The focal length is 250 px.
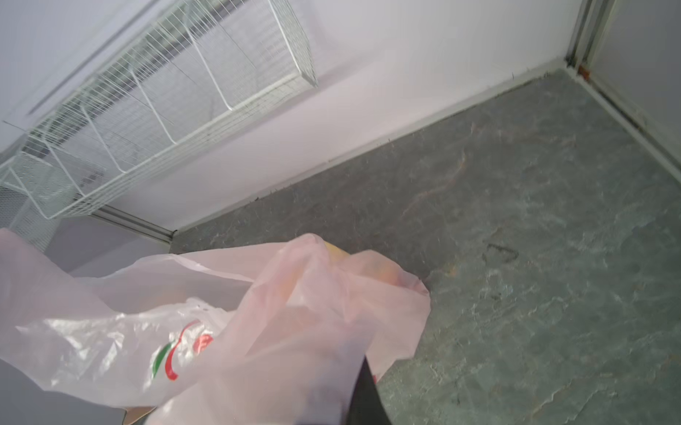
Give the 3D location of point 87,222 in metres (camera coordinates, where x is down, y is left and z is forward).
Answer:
(0.026, 0.668, 0.640)

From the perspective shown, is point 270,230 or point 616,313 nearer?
point 616,313

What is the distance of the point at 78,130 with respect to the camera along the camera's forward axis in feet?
1.61

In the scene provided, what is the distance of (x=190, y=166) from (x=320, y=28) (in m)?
0.44

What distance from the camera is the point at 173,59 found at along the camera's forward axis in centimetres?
40.4

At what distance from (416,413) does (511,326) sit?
0.571 ft

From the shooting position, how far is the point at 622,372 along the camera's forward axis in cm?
28.8

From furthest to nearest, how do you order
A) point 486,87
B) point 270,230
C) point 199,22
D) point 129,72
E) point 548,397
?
point 270,230
point 486,87
point 129,72
point 199,22
point 548,397

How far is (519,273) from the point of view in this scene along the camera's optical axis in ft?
1.21

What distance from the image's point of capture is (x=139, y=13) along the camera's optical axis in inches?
14.07

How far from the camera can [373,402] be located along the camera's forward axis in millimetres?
64

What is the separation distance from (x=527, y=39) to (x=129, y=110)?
29.98 inches

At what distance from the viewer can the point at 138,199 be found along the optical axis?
68.5cm

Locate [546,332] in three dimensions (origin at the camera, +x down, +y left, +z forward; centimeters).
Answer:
(14.6, -27.0, 32.9)

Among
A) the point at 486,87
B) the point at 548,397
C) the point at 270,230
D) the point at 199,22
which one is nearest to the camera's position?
the point at 548,397

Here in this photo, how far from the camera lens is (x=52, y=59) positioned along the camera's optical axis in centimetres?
39.1

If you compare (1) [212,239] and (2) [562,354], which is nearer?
(2) [562,354]

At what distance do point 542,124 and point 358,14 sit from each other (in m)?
0.37

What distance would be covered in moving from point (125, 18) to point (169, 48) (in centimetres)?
6.3

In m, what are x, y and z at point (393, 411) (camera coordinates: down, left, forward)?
(0.268, -0.076, 0.362)

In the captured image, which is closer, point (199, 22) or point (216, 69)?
point (199, 22)

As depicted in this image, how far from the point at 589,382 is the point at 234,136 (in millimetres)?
678

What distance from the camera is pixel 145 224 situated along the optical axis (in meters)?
0.76
